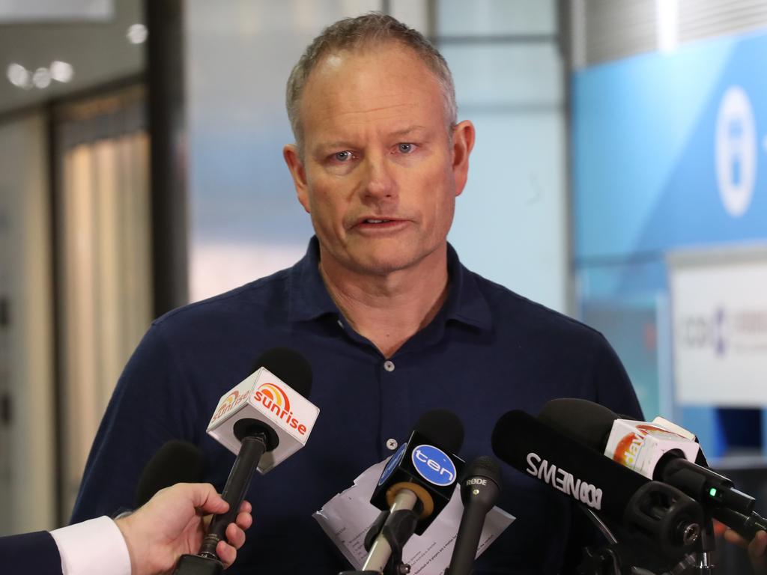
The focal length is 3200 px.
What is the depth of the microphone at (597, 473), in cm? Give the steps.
Opposite edges: (491, 433), (700, 540)
Actual size across the line of sight ~ 20.5 cm
Size in the image = sqrt((700 - 491)**2 + (540 - 433)**2) = 235 px
Distance from the camera = focal length * actual size / size in the image = 3200 * 20.5 / 235 = 279.1 cm
